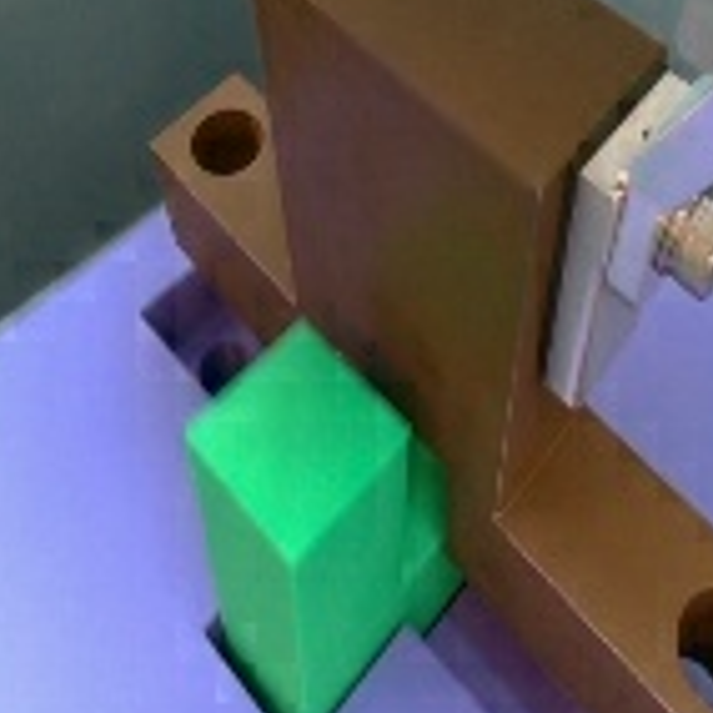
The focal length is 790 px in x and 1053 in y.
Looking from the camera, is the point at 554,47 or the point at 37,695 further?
the point at 37,695

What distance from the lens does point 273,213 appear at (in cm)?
19.9

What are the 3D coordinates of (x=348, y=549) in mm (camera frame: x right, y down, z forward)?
(-1, 27, 144)

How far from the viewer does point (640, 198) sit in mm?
102

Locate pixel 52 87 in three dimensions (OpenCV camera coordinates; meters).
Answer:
(-0.112, -0.075, 0.298)

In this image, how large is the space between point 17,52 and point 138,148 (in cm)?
5.4

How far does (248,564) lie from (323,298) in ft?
0.147

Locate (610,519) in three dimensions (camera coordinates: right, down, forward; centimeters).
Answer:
(5.2, 2.5, 15.6)

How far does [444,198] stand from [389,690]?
0.097 m

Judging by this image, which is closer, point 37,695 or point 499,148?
point 499,148

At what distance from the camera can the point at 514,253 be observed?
0.110 metres

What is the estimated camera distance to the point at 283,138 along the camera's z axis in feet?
0.479

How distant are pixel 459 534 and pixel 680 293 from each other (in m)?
0.112

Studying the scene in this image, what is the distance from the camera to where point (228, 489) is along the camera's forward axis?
13.9 centimetres

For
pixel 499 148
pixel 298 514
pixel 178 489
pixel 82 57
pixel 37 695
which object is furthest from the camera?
pixel 82 57

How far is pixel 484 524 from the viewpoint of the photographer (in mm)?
160

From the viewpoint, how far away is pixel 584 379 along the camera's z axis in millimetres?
127

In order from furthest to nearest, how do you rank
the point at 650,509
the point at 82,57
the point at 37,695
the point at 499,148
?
the point at 82,57 > the point at 37,695 > the point at 650,509 > the point at 499,148

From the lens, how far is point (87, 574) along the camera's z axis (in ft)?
0.632

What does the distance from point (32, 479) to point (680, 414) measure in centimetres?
17.5

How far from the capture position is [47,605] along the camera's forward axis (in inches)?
7.42

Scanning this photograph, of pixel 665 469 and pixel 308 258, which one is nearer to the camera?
pixel 308 258

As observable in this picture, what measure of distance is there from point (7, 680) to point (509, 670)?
0.120 meters
